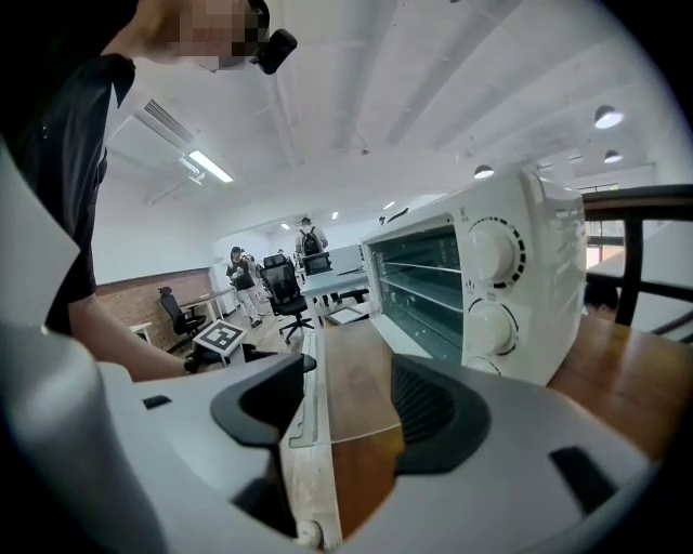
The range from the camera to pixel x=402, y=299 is 0.47 m.
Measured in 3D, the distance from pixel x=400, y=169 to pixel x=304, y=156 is 2.53 m.
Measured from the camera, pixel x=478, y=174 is 2.89 m away.
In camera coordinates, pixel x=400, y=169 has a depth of 3.92 m.
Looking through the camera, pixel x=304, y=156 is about 3.33 m away.
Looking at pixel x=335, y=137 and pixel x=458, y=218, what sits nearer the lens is pixel x=458, y=218.
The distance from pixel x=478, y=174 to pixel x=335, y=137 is 3.44 m.
